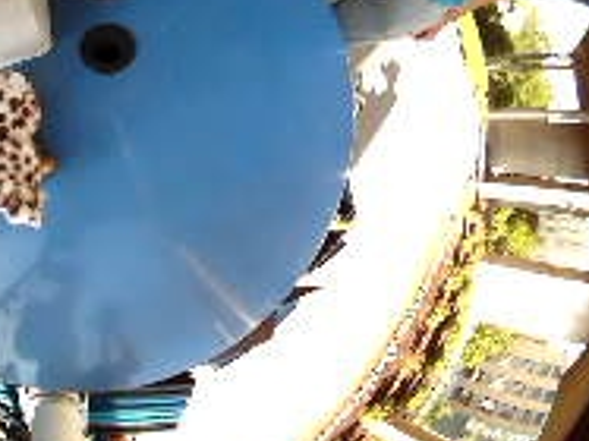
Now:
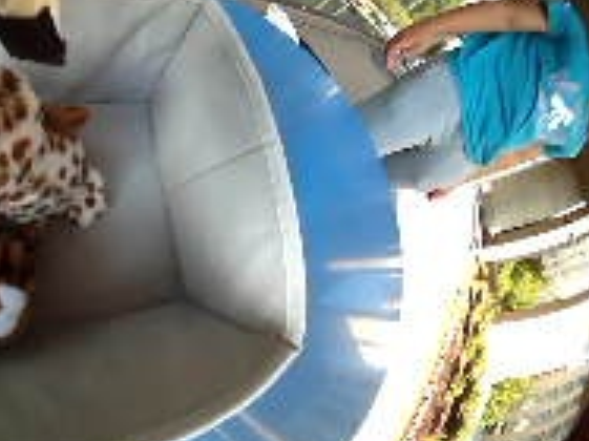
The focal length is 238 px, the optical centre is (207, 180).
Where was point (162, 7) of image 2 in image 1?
out of view
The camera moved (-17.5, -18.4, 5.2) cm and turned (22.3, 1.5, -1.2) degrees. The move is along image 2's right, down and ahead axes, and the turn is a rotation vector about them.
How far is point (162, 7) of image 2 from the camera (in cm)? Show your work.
In image 1: out of view, so can't triangulate
Estimated depth ≈ 14.1 cm
